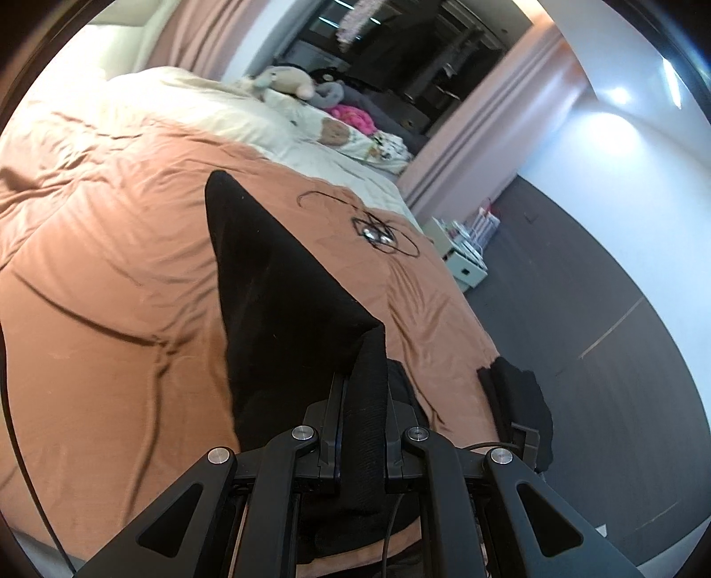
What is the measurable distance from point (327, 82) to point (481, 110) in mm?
933

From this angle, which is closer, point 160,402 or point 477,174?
point 160,402

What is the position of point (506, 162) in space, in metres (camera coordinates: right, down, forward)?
(1.047, -1.007, 1.488)

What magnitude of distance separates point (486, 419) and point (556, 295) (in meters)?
1.153

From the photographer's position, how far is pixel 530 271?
1.430 m

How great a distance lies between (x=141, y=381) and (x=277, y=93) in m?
1.505

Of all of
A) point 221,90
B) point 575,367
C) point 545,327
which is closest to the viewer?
point 221,90

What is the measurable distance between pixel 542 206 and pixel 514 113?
0.652 meters

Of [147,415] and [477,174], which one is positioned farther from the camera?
[477,174]

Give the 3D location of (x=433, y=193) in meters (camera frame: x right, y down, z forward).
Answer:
(0.494, -0.731, 1.587)

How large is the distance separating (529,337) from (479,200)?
3.211 feet

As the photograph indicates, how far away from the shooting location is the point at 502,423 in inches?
20.19

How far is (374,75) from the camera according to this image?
1.281 meters

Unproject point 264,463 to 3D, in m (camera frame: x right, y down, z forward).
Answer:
(-0.025, 0.043, 0.064)

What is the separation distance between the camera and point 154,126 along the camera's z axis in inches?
20.81

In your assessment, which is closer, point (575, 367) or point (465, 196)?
point (575, 367)

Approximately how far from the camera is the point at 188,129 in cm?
61.0

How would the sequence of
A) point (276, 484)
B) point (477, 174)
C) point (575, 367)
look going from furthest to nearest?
point (477, 174) → point (575, 367) → point (276, 484)

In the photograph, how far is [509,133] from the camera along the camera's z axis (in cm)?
131.4

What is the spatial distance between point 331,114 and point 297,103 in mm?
250

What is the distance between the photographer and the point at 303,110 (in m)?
1.187

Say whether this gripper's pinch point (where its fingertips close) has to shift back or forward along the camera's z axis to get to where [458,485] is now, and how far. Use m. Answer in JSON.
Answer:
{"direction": "back", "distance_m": 0.076}

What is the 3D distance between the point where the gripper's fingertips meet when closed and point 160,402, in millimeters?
251

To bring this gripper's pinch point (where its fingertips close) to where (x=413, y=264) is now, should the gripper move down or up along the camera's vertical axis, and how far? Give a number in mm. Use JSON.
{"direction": "up", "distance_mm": 168}

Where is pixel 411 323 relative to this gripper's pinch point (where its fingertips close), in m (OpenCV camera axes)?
(0.129, -0.001, 0.492)

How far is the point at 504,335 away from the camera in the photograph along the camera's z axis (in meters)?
1.487

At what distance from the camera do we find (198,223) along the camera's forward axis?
445 millimetres
